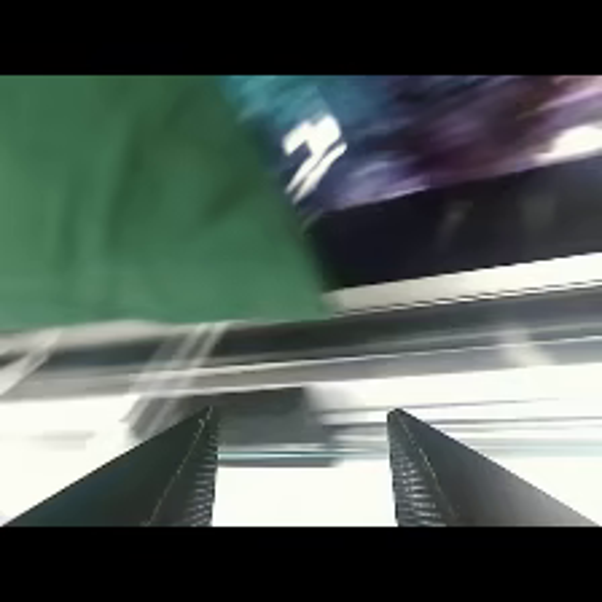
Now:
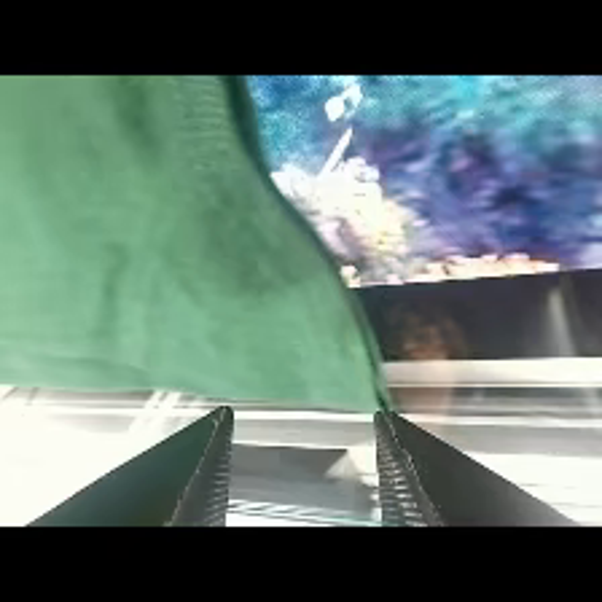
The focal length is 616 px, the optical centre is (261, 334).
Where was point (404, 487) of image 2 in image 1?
on the gripper
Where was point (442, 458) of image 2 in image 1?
on the gripper
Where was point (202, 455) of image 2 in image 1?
on the gripper
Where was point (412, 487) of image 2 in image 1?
on the gripper
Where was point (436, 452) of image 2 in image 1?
on the gripper
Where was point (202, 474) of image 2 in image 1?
on the gripper
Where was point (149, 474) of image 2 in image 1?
on the gripper
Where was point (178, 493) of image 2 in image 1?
on the gripper
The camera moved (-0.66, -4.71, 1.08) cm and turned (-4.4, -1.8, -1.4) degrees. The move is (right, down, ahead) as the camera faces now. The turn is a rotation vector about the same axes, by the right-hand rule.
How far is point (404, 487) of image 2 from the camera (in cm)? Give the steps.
Same point in image 1: it moves with the camera, so can't triangulate
Depth ≈ 13.9 cm
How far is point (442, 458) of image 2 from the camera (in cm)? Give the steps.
Same point in image 1: it moves with the camera, so can't triangulate
Depth ≈ 12.8 cm
